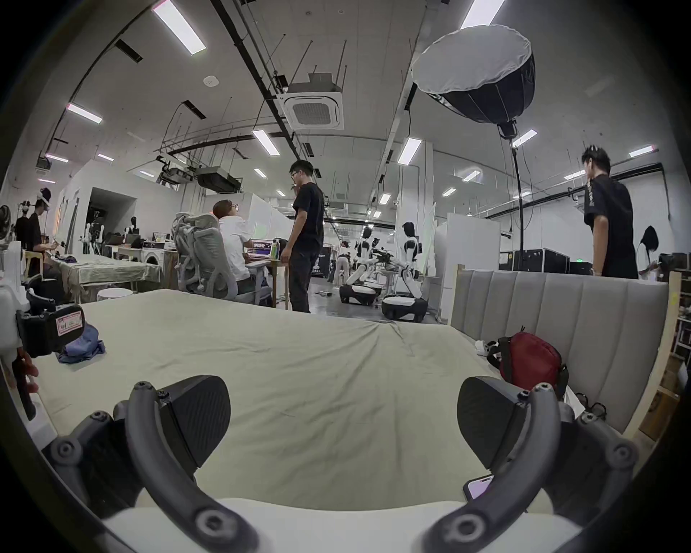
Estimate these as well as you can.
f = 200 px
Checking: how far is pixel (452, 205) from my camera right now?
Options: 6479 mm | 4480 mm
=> 6479 mm
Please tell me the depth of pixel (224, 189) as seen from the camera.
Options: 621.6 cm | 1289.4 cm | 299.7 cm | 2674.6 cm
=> 621.6 cm
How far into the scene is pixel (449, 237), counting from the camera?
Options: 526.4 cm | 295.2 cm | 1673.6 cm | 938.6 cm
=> 295.2 cm
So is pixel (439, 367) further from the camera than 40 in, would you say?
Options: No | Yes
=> No
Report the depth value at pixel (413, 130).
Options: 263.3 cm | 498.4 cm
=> 498.4 cm
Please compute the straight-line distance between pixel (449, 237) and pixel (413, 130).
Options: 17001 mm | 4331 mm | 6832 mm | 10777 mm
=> 4331 mm
